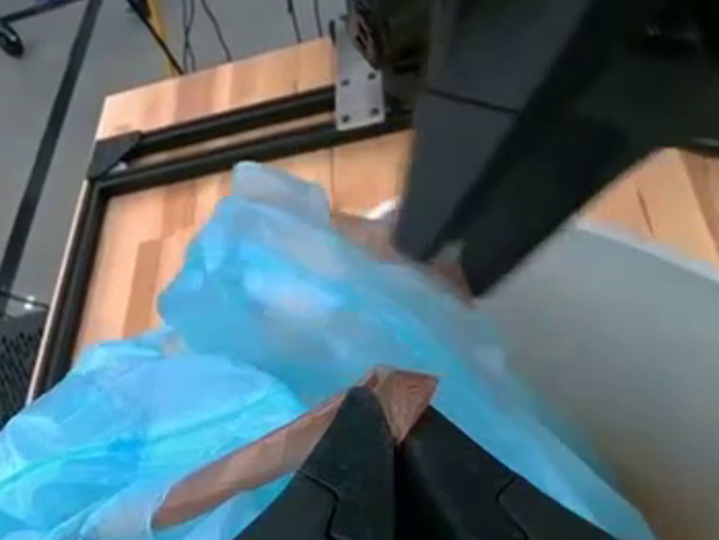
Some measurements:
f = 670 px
Query: Please tell me the depth of the spot at pixel (64, 132) as seen from the camera. Use meters.
Result: Roughly 2.239m
Query: what is distance of the spot at pixel (13, 155) to the camera
Use meters.
Result: Roughly 2.242m
Query: What's the camera's distance to the spot at pixel (365, 73)? Use meters.
Result: Roughly 0.723m
Query: Estimate the real-world distance between the spot at pixel (13, 155) and the spot at pixel (64, 132). Use meters.
Result: Roughly 0.196m
Query: How far back from the lens is the spot at pixel (571, 330)? Use meters.
Result: Roughly 0.274m
Query: Tell me how far into the scene the spot at pixel (174, 157) sits, measured from the camera. Use meters.
Result: Roughly 0.757m
Query: Can you tell how far the spot at pixel (184, 1) is from the camera? Use meters.
Result: Roughly 2.412m
